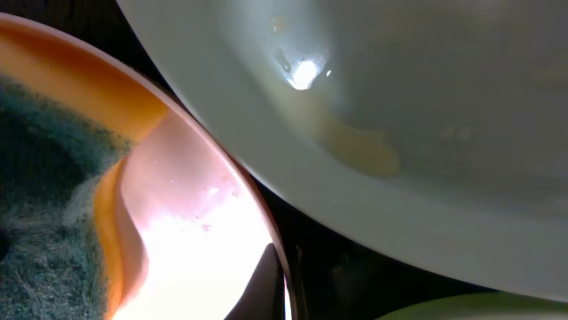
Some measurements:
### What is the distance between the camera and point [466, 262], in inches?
3

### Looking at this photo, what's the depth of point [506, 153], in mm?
78

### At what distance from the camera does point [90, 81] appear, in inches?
4

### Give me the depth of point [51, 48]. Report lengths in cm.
10

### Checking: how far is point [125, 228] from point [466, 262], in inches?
5

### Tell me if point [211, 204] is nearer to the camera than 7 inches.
yes

